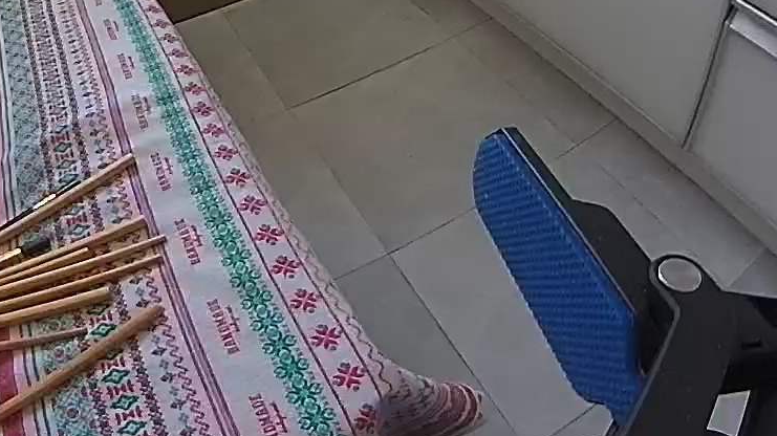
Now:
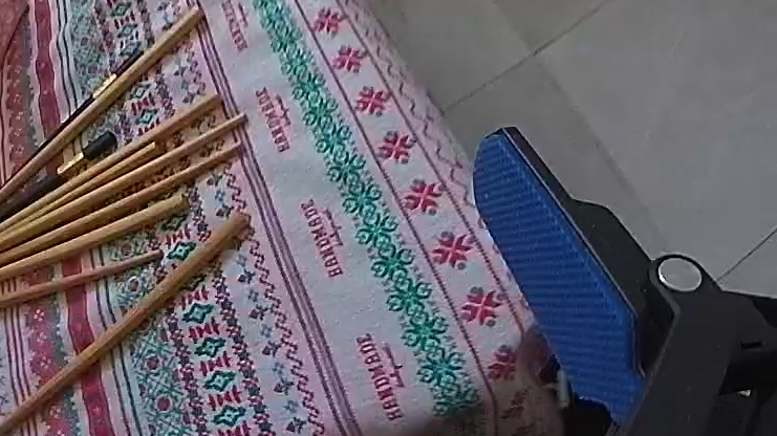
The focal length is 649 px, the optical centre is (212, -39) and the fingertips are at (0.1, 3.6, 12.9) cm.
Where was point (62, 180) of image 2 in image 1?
out of view
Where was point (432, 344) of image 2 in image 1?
[310, 401]
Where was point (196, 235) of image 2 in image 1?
[118, 319]
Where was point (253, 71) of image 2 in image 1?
[173, 206]
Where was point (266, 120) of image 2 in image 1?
[182, 241]
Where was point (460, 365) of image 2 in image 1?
[332, 417]
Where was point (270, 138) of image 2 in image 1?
[184, 254]
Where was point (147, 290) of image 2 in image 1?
[70, 357]
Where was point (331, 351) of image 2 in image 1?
[228, 405]
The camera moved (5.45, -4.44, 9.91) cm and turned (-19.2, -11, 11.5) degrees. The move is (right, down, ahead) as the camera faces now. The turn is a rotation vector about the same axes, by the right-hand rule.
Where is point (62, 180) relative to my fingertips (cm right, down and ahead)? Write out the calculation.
Match in image 1: out of view, so can't triangulate
Depth by eye ≈ 36.3 cm
Right of the camera ≈ -9.0 cm
Down from the camera ≈ 13.0 cm
Offset = (right, down, depth) − fingertips = (-9.0, 13.0, 36.3) − (0.1, 3.6, 12.9) = (-9.1, 9.4, 23.4) cm
Would the fingertips close on that exact spot? no
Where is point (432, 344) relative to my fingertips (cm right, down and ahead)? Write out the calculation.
Match in image 1: (310, 401)
Lens distortion: too large to triangulate
Depth by eye ≈ 21.4 cm
Right of the camera ≈ 8.7 cm
Down from the camera ≈ 15.2 cm
Offset = (right, down, depth) − fingertips = (8.7, 15.2, 21.4) − (0.1, 3.6, 12.9) = (8.6, 11.6, 8.5) cm
Would the fingertips close on that exact spot? no
